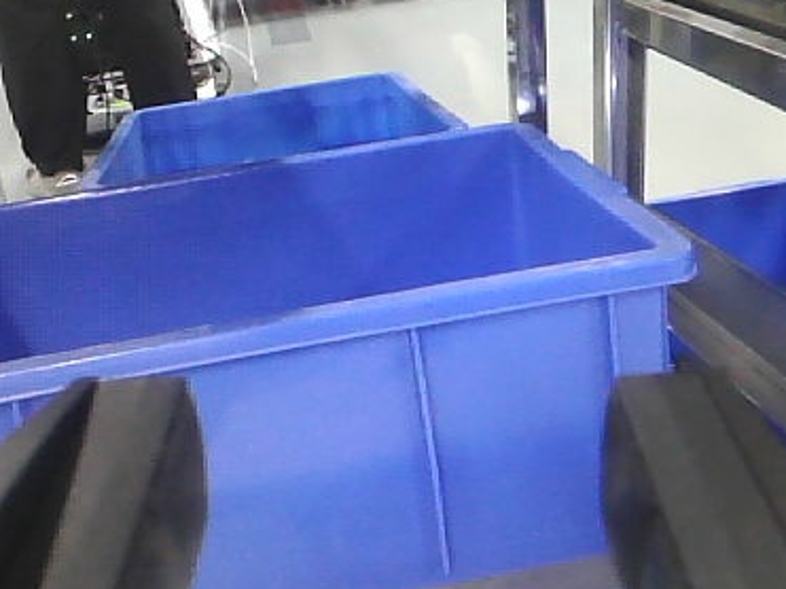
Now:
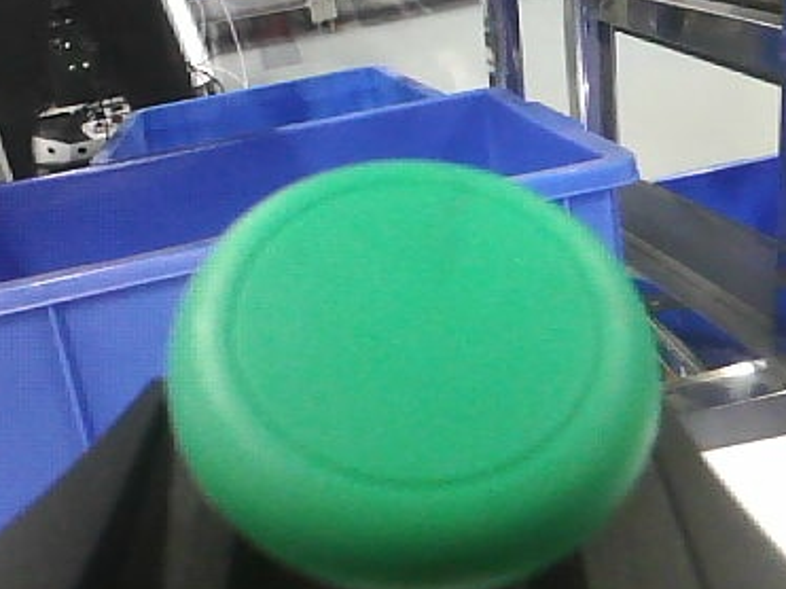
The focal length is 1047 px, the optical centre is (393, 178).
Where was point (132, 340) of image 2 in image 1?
hidden
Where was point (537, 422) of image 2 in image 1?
out of view
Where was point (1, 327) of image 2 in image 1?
out of view
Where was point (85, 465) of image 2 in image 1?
on the gripper
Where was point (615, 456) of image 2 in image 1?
out of view
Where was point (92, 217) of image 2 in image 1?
[78, 251]
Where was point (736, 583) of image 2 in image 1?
on the gripper
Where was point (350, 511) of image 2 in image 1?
out of view
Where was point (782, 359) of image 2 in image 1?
out of view
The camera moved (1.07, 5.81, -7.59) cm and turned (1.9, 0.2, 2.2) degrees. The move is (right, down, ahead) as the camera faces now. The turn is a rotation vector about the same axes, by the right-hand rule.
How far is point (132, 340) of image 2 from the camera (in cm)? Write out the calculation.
Match in image 1: hidden, so can't triangulate
Depth by eye ~ 57.2 cm
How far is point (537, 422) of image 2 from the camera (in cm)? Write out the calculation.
Match in image 1: out of view, so can't triangulate
Depth by eye ~ 7.8 cm
